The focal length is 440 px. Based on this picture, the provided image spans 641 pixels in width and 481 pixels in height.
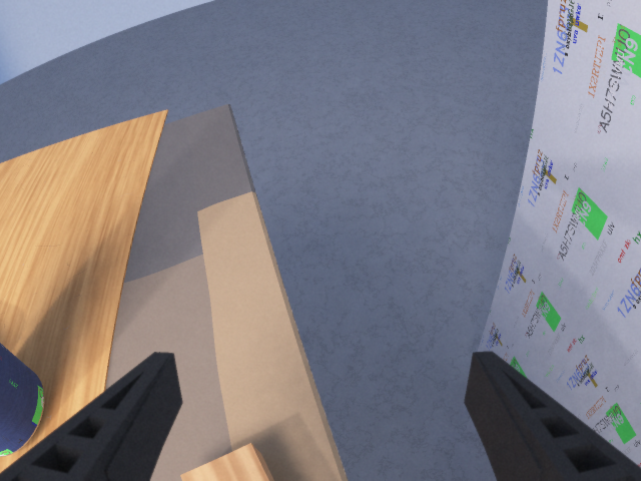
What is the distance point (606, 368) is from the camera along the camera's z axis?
1.541 feet

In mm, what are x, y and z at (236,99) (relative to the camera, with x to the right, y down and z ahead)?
(-439, -739, 2215)

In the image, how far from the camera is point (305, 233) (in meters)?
1.463

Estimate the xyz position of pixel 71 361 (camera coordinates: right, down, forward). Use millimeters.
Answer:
(-131, 64, 202)

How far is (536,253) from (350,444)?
647 mm

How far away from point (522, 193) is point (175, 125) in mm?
465

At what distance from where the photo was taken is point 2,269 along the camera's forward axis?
0.858 feet

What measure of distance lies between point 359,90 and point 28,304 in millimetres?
2051

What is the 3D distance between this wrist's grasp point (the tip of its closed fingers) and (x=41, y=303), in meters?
0.216

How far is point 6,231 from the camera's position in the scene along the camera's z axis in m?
0.291

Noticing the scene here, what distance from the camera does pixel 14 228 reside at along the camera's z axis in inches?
11.50

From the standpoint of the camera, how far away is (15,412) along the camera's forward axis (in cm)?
15.9

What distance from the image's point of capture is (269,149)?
183.6cm

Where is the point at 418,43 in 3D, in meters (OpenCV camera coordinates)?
(0.588, -1.182, 2.436)

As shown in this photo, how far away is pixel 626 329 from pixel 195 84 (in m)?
2.526

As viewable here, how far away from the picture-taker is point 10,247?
27.7 cm

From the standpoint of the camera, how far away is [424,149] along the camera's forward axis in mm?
1693

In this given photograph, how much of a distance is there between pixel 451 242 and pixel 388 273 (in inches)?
9.21

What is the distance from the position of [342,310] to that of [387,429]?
374 mm
